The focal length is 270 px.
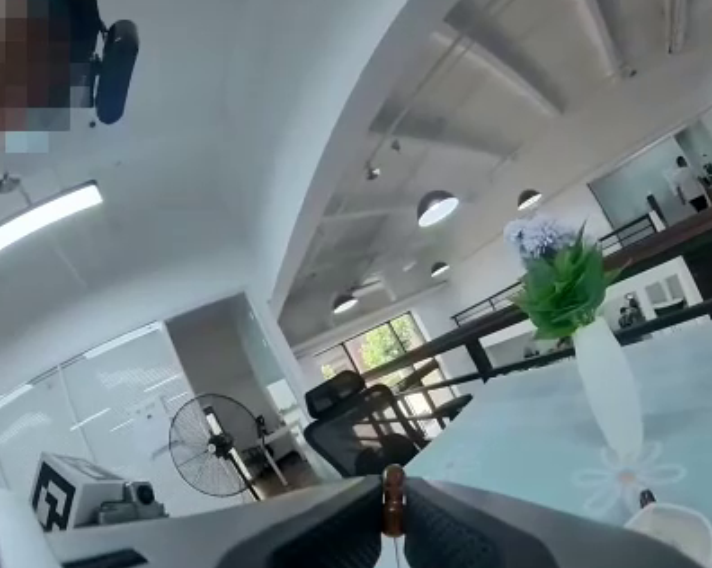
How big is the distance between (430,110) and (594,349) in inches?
156.57

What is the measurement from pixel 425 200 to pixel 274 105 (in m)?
1.77

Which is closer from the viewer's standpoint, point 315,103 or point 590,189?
point 315,103

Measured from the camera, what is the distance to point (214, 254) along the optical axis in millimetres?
2889

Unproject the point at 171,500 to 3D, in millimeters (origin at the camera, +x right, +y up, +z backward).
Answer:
(-1689, -1756, -1683)

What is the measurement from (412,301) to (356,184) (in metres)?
2.80

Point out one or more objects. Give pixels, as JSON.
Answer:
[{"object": "cup", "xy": [676, 534]}]

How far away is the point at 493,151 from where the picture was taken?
4.60 m

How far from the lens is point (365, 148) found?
134.84 inches

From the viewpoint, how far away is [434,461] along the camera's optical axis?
556mm

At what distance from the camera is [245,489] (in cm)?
189.3

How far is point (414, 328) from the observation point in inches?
218.31

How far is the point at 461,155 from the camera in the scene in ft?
14.45

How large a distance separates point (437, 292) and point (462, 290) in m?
0.61

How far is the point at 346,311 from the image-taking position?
537.5cm

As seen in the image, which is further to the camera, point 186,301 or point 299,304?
point 299,304

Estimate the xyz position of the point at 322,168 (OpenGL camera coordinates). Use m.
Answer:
(-0.205, 0.697, -1.630)

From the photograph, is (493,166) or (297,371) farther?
(493,166)
